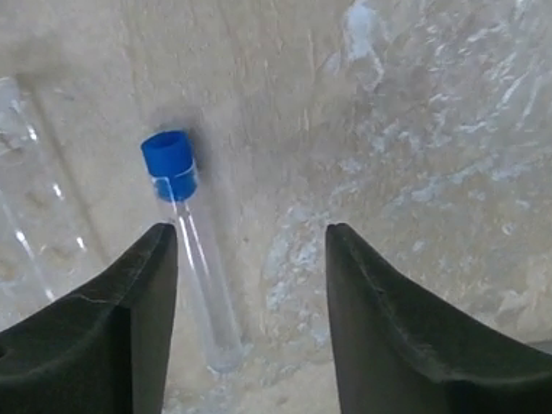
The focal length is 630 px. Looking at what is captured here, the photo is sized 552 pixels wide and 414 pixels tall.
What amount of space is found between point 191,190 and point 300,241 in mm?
39

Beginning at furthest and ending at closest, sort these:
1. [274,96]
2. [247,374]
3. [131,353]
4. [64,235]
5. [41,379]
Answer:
[247,374] > [64,235] > [274,96] > [131,353] > [41,379]

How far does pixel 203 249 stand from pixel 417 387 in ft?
0.440

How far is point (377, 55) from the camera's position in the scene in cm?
16.3

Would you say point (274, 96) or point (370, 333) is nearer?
point (370, 333)

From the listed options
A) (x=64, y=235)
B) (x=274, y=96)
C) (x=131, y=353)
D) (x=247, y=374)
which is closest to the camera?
(x=131, y=353)

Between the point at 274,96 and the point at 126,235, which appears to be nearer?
the point at 274,96

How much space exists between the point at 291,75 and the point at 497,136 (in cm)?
6.0

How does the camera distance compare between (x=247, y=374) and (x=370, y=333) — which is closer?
(x=370, y=333)

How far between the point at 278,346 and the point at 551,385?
0.574ft

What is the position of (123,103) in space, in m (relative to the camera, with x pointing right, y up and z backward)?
(-0.042, 0.028, -0.169)

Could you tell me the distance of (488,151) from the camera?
177 mm

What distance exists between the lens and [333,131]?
6.84 inches

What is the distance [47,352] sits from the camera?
7.5 cm

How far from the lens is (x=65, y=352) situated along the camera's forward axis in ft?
0.246

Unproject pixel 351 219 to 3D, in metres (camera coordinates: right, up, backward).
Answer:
(0.022, -0.003, -0.188)

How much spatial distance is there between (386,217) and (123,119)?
8.1 centimetres

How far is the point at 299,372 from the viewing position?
0.718 ft

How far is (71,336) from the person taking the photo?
0.270 ft

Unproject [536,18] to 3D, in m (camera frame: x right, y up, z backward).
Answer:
(0.066, 0.048, -0.159)

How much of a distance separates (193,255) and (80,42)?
71mm

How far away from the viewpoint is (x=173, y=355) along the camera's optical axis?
215 mm

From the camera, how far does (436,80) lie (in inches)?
6.57
